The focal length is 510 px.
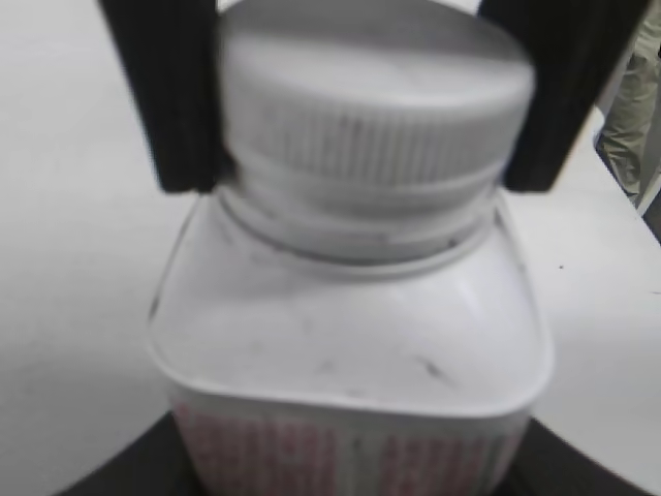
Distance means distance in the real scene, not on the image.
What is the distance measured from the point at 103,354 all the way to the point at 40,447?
0.028 metres

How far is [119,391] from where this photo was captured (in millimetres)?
135

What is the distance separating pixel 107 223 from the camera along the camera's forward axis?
0.180 metres

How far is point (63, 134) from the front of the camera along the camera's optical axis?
21.1 centimetres

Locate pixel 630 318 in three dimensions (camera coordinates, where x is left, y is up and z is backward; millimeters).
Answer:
(-118, -34, -204)

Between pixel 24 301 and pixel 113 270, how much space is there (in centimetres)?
2.6

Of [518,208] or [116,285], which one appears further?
[518,208]

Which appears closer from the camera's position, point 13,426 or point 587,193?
point 13,426

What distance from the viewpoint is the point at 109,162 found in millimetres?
204

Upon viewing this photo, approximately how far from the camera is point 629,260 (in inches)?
9.19

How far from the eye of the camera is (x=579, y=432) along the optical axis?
0.518ft

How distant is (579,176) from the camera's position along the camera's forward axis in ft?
0.936

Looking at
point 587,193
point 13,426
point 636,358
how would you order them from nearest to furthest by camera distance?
point 13,426
point 636,358
point 587,193

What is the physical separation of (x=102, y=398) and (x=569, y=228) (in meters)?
0.209

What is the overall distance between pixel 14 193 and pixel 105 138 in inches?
1.82

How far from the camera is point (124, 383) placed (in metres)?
0.137

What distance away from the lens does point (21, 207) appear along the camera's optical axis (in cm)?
17.7

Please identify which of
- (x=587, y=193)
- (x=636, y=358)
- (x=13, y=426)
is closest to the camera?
(x=13, y=426)

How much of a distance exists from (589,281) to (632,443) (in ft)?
0.242

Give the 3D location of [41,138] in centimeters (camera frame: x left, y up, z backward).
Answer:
(11.8, 3.8, -20.6)

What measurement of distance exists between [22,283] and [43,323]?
0.69 inches

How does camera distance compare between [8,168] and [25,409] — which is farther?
[8,168]

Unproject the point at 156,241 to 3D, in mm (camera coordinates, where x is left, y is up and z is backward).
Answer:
(62, -3, -178)
